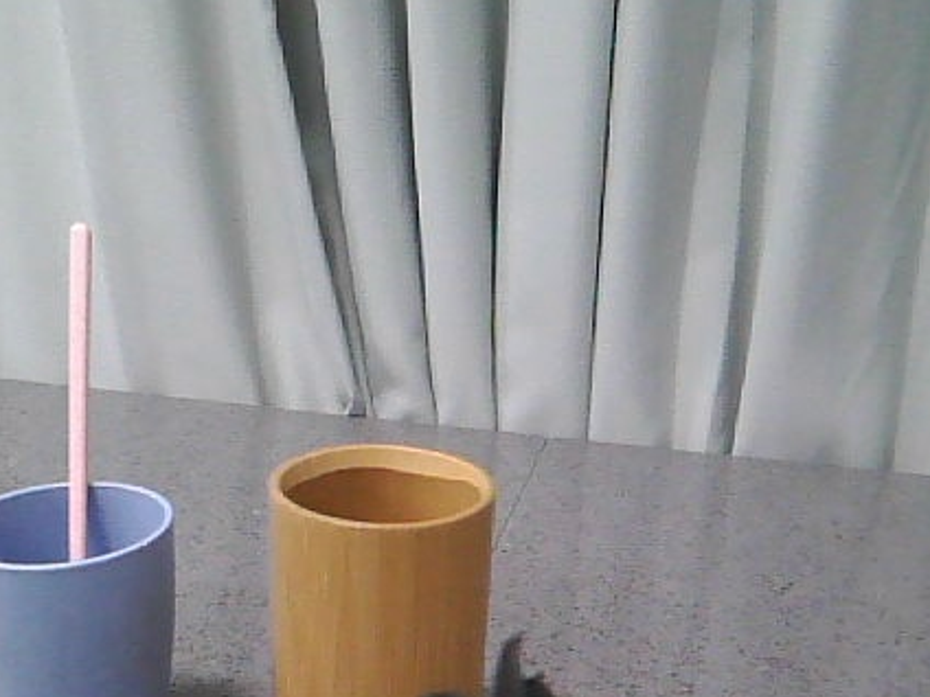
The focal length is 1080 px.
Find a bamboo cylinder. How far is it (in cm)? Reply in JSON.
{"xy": [382, 529], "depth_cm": 34.9}
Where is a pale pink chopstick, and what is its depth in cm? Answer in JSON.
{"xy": [82, 240], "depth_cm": 42.0}
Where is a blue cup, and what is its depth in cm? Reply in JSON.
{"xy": [71, 634], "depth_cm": 38.4}
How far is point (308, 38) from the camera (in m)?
0.761
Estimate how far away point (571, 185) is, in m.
0.753
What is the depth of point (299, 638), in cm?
37.2
